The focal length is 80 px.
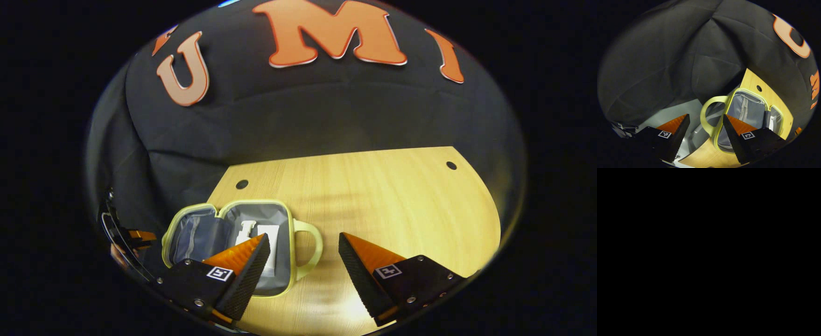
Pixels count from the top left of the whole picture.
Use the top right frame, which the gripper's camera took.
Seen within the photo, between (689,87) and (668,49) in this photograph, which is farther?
(689,87)

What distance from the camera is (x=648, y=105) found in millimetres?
506

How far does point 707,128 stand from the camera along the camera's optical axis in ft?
0.620

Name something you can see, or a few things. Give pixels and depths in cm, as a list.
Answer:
- table (768, 91): 48.1 cm

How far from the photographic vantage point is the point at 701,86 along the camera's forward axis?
0.765 meters

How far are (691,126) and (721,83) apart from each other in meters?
0.737

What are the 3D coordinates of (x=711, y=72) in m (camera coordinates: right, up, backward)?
(0.026, 0.116, -0.640)

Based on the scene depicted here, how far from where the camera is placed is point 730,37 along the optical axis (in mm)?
388

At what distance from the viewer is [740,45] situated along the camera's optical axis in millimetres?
417

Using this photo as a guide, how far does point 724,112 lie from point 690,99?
88.5 cm

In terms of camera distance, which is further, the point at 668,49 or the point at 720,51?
the point at 720,51

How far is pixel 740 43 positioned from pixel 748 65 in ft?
0.727

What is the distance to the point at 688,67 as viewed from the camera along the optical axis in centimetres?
57.1

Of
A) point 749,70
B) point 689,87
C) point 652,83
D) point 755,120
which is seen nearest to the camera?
point 755,120

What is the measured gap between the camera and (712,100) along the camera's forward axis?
24.9cm

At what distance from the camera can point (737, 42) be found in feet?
1.322

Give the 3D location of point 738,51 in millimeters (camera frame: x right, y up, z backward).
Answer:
(218, 272, -472)

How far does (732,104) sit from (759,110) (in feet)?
0.529
